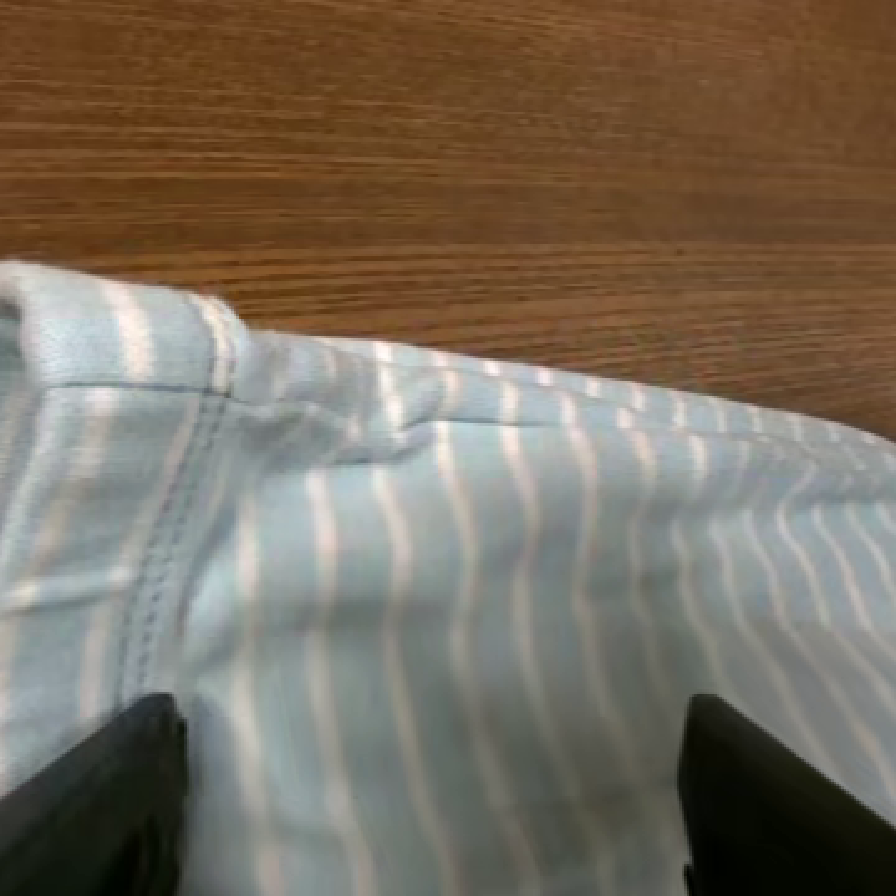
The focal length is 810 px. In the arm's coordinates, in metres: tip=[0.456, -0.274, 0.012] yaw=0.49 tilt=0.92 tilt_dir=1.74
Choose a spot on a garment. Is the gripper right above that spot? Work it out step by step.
Garment: at (429, 556)
Spot straight below the gripper: (372, 744)
Offset right in the image ~ 0.007 m
Offset up in the image ~ 0.027 m
Image right, in the arm's axes = (cos(yaw), sin(yaw)) = (cos(0.49), sin(0.49)) = (0.882, 0.471)
Image up, in the arm's axes = (-sin(yaw), cos(yaw)) = (-0.471, 0.882)
Move = offset right * image right + offset up * image up = 0.007 * (0.882, 0.471) + 0.027 * (-0.471, 0.882) = (-0.007, 0.027) m
Goal = tip + move = (0.456, -0.274) + (-0.007, 0.027) = (0.449, -0.247) m
Distance to move = sqrt((-0.007)**2 + 0.027**2) = 0.028 m
Lined up (within 0.02 m)? 0.028 >= 0.02, so no
